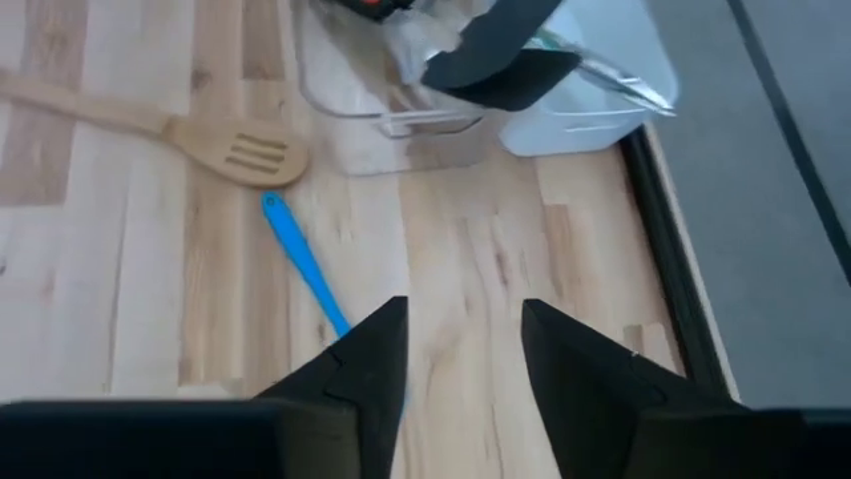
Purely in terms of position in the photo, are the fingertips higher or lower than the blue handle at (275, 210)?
In the photo, the fingertips appear lower than the blue handle at (275, 210).

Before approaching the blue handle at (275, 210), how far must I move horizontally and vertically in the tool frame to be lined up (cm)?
Go 13.2 cm left and 4.4 cm down.

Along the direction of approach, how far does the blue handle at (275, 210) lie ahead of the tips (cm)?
The blue handle at (275, 210) is 23.9 cm ahead.

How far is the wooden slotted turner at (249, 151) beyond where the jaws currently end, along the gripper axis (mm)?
Close to 274 mm.

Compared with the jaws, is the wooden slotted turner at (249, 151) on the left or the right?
That's left.

